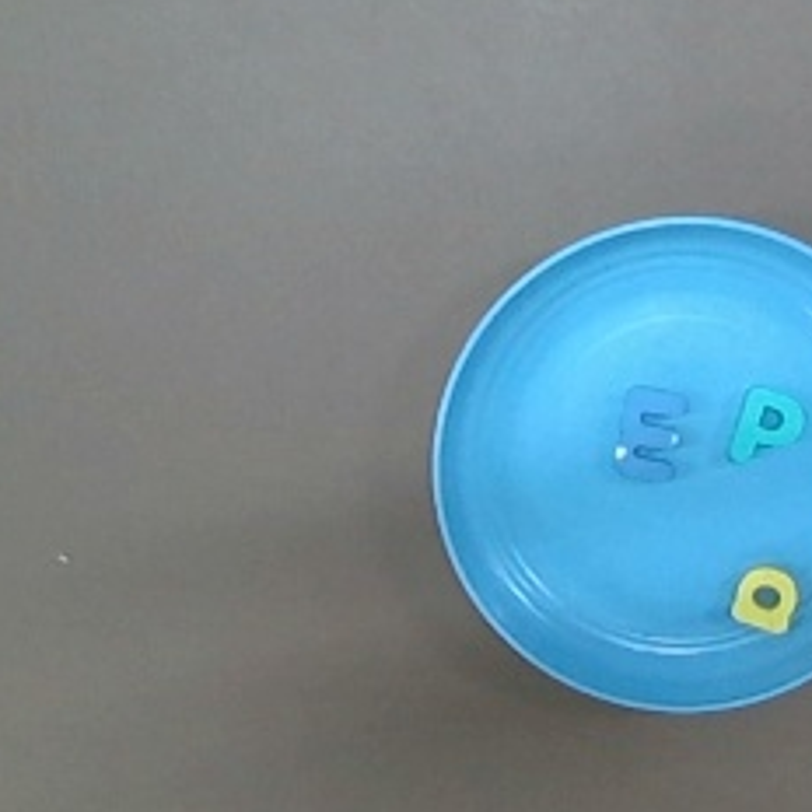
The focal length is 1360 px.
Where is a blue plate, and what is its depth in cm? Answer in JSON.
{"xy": [691, 449], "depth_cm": 54.4}
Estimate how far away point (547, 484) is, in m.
0.544
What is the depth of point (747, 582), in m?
0.548
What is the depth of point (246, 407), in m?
0.545
